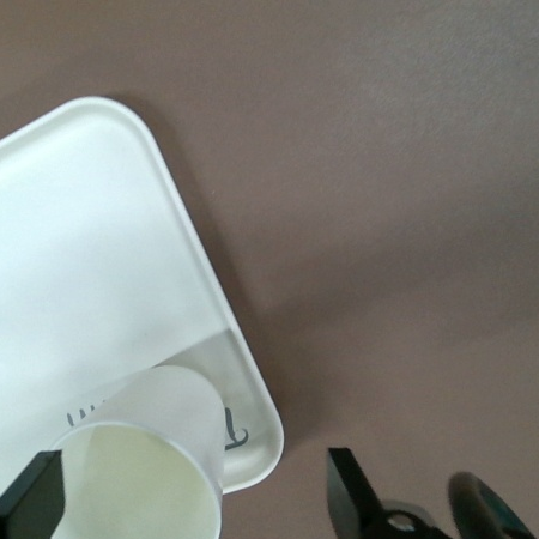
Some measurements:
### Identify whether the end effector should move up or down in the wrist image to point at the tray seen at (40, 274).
up

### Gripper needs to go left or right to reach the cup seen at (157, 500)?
left

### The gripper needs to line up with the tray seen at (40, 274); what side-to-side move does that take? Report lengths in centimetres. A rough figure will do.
left 9

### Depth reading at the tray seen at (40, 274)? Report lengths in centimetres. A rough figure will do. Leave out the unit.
25

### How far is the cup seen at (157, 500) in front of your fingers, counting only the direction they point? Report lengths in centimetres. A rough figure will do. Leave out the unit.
4

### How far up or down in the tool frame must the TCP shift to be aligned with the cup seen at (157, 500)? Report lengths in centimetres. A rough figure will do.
down 4

